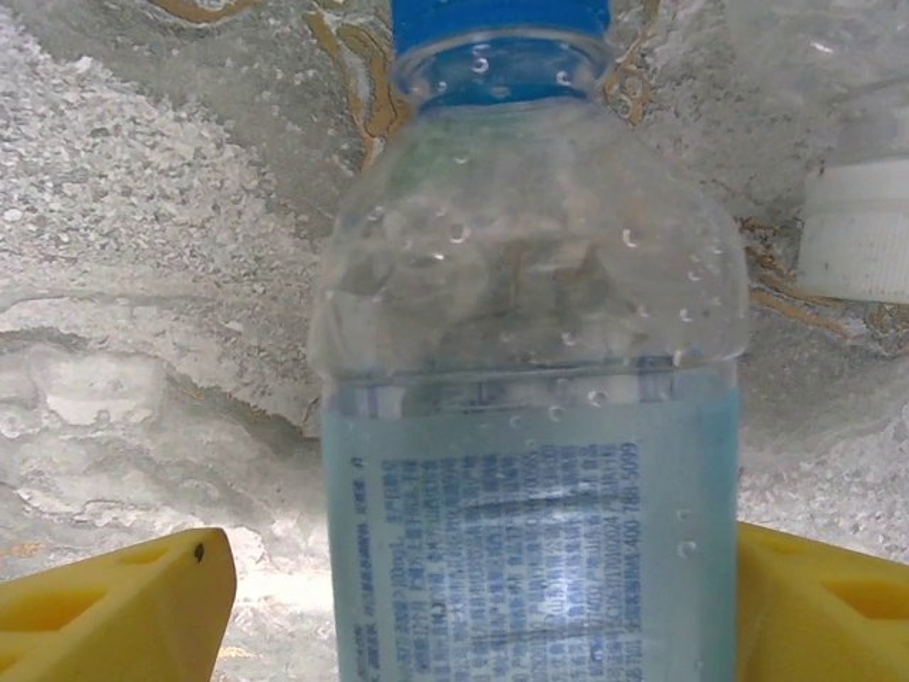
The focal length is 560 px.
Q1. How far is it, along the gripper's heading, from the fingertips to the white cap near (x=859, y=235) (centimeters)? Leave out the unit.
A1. 1.1

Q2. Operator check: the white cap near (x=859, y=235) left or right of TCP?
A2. right

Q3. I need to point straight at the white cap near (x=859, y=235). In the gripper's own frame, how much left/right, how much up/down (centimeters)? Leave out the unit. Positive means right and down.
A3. [5.9, -5.1]

